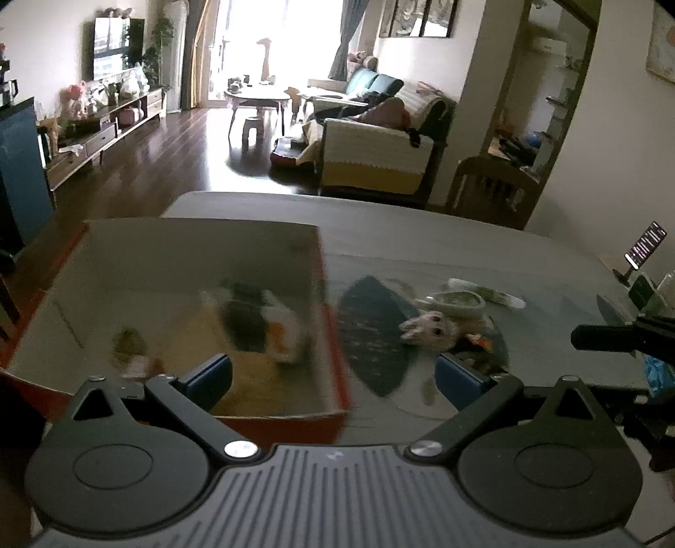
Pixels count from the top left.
between the spot at pixel 342,168 and the spot at pixel 257,364 which is further from camera
Reply in plain English.
Out of the spot at pixel 342,168 and the spot at pixel 257,364, the one further from the camera is the spot at pixel 342,168.
What's the distance from my viewpoint to the spot at pixel 573,333? Reply in plain English.
The camera sees the spot at pixel 573,333 at a depth of 0.18 metres.
What depth would a depth sensor at the camera report for the spot at pixel 98,296? Reply in plain English.
The distance between the camera and the spot at pixel 98,296 comes out to 0.31 metres.
Is the spot at pixel 420,187 farther from the camera than the spot at pixel 289,40? True or false?
False.
the depth at the spot at pixel 398,83? Reply in plain English.
The depth at the spot at pixel 398,83 is 2.36 metres.
Give the 3D distance separating the spot at pixel 257,364 and the spot at pixel 398,83. Reply in plain English.
The spot at pixel 257,364 and the spot at pixel 398,83 are 2.85 metres apart.
How far is the spot at pixel 342,168 away from the spot at pixel 420,187? Reply in plain English.
The distance of the spot at pixel 342,168 from the spot at pixel 420,187 is about 0.57 metres.
What is the Euclidean distance between the spot at pixel 289,40 and the spot at pixel 573,333? Reply in plain English.
The spot at pixel 573,333 lies at a distance from the spot at pixel 289,40 of about 4.77 metres.
